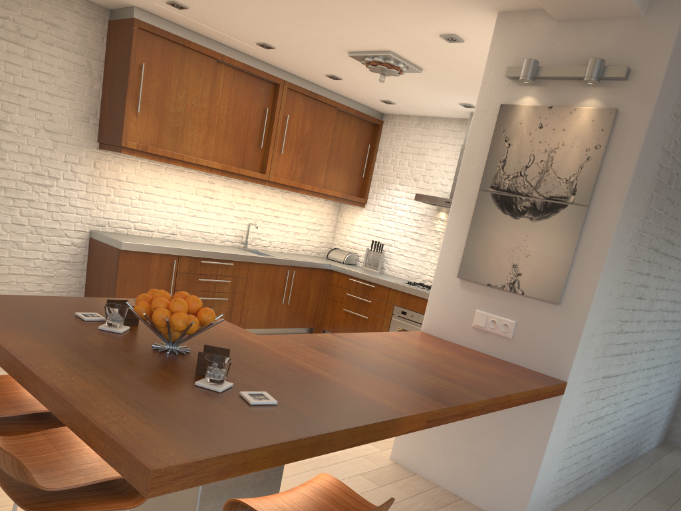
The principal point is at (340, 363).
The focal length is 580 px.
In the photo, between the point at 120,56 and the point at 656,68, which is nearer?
the point at 656,68

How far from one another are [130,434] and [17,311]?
48.2 inches

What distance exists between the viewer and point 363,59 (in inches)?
189

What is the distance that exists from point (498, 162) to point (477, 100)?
1.37 ft

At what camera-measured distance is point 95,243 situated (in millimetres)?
5440

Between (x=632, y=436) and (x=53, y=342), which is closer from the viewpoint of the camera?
(x=53, y=342)

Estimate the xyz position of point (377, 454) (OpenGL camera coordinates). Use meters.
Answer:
(0.26, -0.63, -4.04)

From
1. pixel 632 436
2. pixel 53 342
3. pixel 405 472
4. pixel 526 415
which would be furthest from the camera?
pixel 632 436

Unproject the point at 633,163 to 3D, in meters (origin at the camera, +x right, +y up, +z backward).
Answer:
(1.46, 1.00, -2.88)

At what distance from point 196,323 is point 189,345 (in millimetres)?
243

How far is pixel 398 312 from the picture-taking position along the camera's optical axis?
21.4ft

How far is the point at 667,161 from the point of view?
3.19 meters

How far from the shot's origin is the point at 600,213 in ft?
9.84

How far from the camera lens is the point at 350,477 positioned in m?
3.61

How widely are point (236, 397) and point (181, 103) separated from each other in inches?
173

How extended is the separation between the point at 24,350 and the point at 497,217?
256cm

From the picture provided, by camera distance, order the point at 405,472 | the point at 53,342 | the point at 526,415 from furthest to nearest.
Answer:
the point at 405,472, the point at 526,415, the point at 53,342

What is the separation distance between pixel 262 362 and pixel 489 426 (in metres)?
1.72

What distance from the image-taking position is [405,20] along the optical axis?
3.77 meters

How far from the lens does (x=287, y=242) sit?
7328 millimetres

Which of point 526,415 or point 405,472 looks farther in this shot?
point 405,472

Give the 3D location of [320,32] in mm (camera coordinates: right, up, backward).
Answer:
(-149, 2518, -4416)

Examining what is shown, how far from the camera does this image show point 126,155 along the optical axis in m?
5.51
